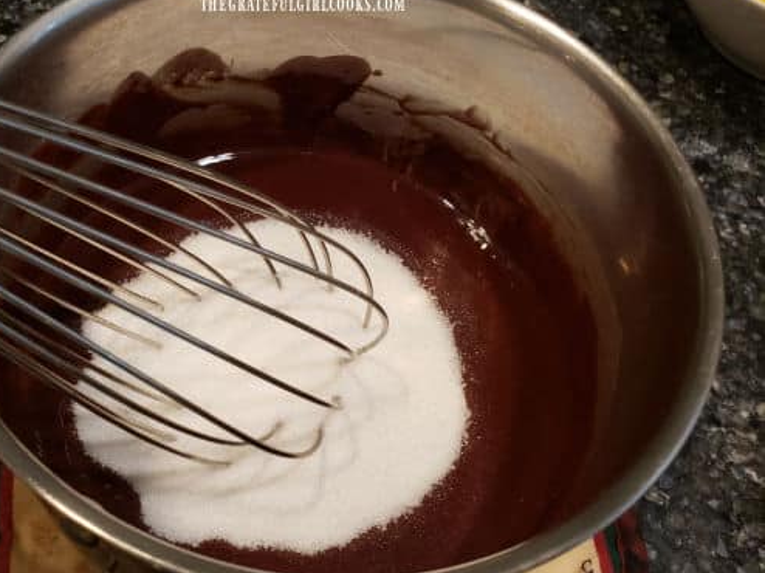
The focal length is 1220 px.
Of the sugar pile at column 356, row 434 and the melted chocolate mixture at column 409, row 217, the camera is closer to the sugar pile.
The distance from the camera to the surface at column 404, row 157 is 0.321 metres.
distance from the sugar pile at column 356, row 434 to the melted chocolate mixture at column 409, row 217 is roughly 0.069 metres
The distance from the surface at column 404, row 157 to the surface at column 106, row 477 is 0.118 metres.
